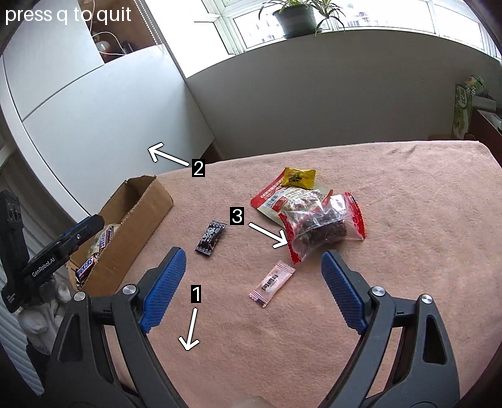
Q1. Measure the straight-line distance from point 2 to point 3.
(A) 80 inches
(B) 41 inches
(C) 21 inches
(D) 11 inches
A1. (C) 21 inches

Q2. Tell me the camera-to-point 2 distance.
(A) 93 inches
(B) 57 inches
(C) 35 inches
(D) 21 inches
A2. (D) 21 inches

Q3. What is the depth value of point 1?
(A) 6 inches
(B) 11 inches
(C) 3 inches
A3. (A) 6 inches

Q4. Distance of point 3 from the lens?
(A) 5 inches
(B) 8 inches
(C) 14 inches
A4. (B) 8 inches

